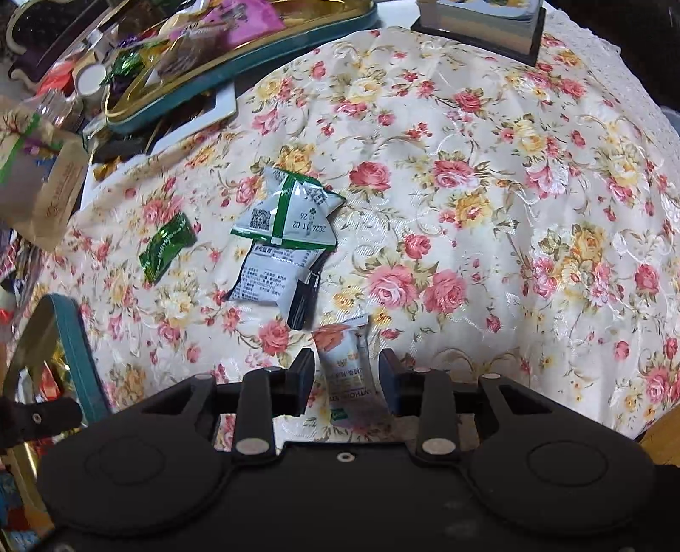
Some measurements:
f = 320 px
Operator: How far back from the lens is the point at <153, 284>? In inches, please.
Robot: 9.0 in
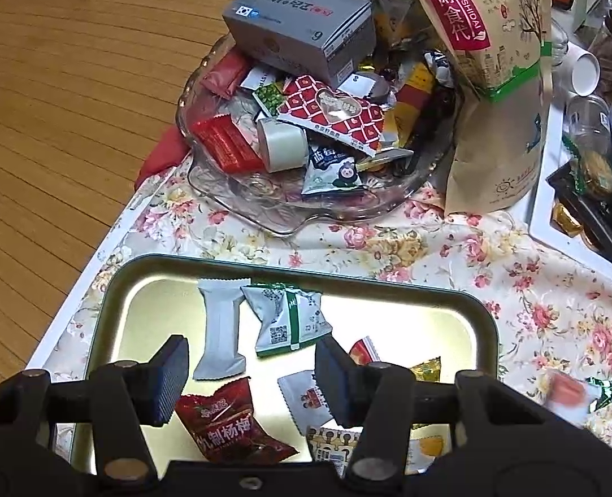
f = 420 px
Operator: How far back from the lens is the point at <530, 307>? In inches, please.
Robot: 13.2 in
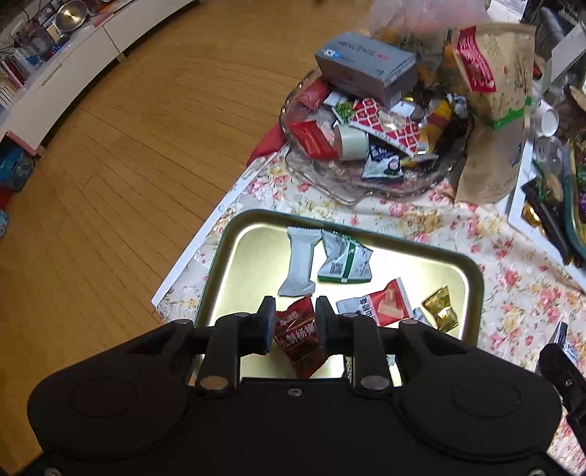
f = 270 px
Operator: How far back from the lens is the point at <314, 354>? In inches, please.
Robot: 10.0 in
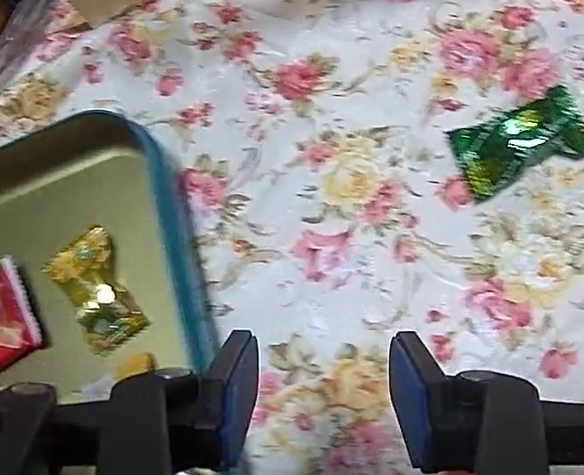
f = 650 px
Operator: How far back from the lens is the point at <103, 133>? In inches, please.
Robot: 11.8 in
